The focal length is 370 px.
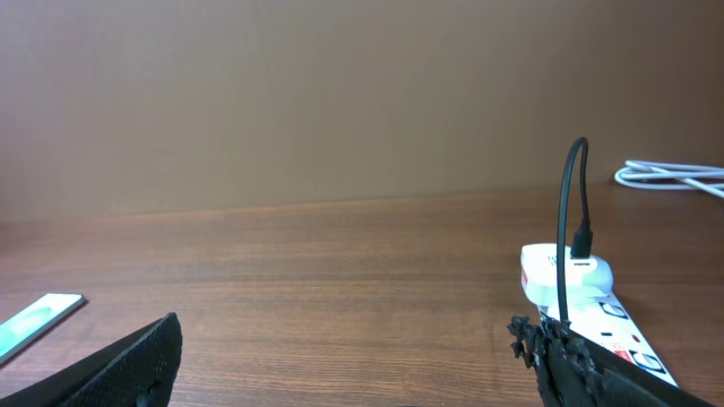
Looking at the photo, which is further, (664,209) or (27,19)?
(27,19)

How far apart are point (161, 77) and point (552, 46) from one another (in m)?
0.608

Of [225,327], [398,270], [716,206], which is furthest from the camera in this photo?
[716,206]

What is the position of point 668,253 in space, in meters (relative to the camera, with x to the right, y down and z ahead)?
(0.341, 0.057, 0.400)

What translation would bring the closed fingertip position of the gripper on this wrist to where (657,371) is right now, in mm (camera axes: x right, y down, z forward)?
(211, 84, 161)

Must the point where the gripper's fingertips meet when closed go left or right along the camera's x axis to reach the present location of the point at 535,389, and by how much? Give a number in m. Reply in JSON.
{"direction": "right", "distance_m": 0.135}

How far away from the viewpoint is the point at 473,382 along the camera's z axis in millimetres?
290

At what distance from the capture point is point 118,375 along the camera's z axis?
0.232 feet

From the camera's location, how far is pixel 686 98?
1.685ft

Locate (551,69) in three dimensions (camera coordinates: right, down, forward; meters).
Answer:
(0.276, -0.190, 0.521)

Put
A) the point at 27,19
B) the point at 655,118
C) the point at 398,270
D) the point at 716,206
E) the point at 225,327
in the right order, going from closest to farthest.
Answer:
the point at 225,327
the point at 398,270
the point at 716,206
the point at 655,118
the point at 27,19

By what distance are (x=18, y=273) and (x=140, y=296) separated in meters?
0.278

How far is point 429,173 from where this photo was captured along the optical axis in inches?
24.23

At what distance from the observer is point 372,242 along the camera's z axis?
1.672 feet

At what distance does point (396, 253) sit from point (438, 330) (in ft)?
0.469

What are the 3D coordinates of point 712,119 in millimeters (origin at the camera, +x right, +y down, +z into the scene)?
(506, -119, 520)

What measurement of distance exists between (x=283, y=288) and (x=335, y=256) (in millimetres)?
85

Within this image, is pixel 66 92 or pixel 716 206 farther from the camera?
pixel 66 92

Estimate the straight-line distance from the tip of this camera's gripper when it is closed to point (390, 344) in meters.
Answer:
0.263

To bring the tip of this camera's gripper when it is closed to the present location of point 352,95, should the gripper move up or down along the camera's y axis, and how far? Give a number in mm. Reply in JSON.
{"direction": "up", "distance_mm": 203}

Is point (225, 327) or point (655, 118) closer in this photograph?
point (225, 327)

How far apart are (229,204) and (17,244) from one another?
399 mm

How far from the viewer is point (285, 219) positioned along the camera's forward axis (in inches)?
24.16

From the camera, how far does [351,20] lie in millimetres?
529

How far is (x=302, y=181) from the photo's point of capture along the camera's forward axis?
65.4cm

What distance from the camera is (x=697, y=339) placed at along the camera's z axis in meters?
0.297

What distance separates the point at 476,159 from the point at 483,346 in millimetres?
345
